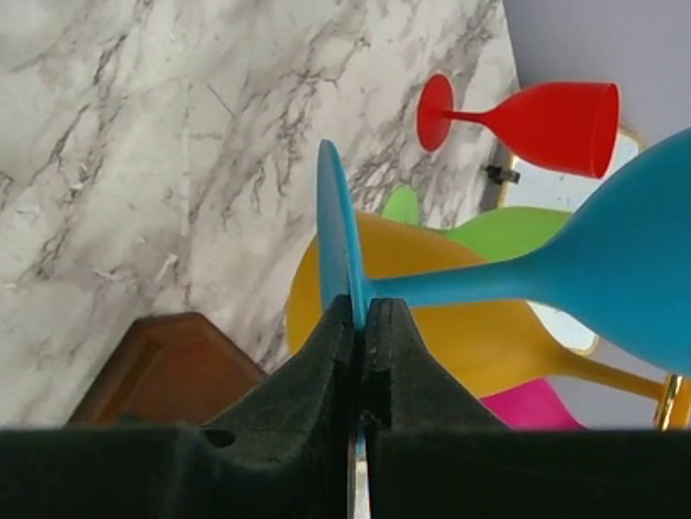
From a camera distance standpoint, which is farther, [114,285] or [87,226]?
[114,285]

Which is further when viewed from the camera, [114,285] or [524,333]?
[114,285]

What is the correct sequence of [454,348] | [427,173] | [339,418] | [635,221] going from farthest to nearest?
[427,173]
[454,348]
[635,221]
[339,418]

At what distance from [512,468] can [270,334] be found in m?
0.465

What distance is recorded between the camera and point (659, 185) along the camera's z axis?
0.163 meters

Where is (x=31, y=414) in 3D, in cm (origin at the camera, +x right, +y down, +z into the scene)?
(-15.3, 7.5, 34.1)

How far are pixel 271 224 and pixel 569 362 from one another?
0.249 m

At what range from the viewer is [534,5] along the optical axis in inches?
29.74

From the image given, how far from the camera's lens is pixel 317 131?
48.6 cm

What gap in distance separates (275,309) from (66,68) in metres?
0.229

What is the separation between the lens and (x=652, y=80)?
0.770m

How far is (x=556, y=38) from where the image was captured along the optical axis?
78.1 cm

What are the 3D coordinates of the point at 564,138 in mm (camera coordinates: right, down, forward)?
(181, -100, 533)

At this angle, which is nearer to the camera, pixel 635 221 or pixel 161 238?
pixel 635 221

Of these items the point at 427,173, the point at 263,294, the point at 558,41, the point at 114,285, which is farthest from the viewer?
the point at 558,41

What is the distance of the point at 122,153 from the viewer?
1.147 feet

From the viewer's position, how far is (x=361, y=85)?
1.709 feet

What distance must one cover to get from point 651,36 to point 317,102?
1.509 feet

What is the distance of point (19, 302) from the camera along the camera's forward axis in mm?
321

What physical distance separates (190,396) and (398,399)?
1.127 ft

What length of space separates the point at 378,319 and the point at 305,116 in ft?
1.197

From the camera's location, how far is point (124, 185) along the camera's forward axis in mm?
355

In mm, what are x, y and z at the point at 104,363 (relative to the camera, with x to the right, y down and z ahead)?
(-129, 56, 372)
